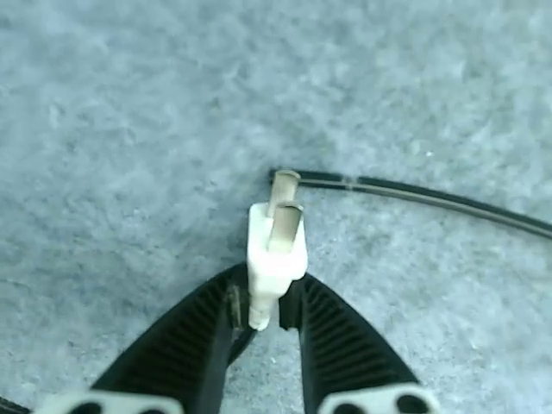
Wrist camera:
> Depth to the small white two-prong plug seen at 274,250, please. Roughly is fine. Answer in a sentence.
The camera sees the small white two-prong plug seen at 274,250 at a depth of 10 centimeters.
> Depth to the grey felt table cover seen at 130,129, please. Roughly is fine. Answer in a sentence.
The camera sees the grey felt table cover seen at 130,129 at a depth of 10 centimeters.
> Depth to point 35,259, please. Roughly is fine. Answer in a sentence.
The camera sees point 35,259 at a depth of 12 centimeters.
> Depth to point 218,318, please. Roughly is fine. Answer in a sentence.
The camera sees point 218,318 at a depth of 10 centimeters.
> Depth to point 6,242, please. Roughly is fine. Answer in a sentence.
The camera sees point 6,242 at a depth of 12 centimeters.
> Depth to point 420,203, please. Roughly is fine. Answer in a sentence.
The camera sees point 420,203 at a depth of 11 centimeters.
